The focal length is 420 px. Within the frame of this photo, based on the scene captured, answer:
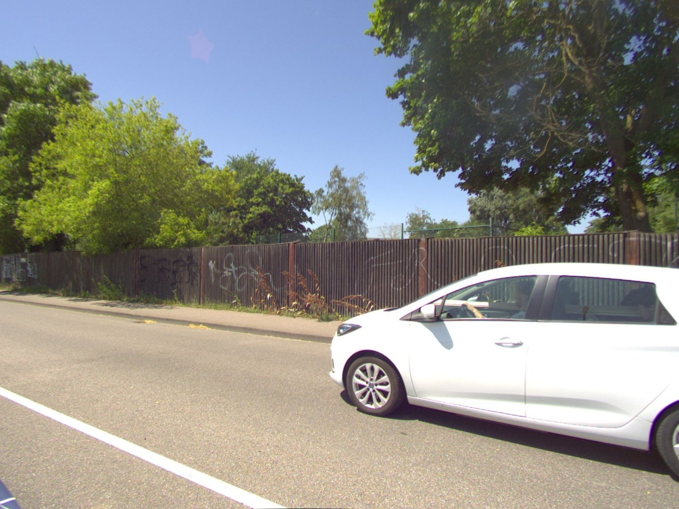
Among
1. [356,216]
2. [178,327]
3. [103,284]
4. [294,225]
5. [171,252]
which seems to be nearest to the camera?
[178,327]

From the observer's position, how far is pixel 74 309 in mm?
14219

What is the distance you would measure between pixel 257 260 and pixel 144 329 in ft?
13.0

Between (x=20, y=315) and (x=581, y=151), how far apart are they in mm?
19972

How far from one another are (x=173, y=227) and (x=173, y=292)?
2385mm

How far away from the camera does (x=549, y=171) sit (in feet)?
53.2

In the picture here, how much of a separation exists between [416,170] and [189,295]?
9.58m

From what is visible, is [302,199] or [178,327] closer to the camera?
[178,327]

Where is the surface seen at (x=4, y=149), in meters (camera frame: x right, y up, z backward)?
(-16.00, 4.91, -19.09)

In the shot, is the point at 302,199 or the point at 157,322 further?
the point at 302,199

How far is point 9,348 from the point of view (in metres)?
7.30

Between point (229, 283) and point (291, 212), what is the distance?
51075 mm

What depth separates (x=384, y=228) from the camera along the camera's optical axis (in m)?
16.1

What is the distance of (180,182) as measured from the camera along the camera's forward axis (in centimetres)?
1685

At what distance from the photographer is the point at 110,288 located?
1642cm

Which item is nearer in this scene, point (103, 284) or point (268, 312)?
point (268, 312)

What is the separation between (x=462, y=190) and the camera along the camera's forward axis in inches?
736

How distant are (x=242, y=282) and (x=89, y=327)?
453 cm

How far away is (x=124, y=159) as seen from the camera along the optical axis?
52.4 feet

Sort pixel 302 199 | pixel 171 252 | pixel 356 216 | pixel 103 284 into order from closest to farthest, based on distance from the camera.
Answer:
pixel 171 252 → pixel 103 284 → pixel 302 199 → pixel 356 216

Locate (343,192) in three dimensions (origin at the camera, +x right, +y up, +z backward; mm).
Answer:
(695, 11183, -78747)

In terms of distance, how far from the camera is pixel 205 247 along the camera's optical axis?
1720 centimetres

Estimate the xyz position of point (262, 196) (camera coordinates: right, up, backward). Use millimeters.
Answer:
(-12000, 8769, -65051)
